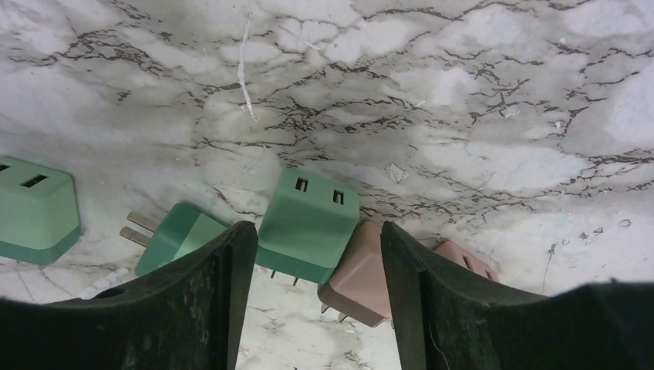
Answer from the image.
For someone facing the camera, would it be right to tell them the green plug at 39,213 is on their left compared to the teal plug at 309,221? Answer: No.
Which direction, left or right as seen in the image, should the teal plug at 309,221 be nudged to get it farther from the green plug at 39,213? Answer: Right.
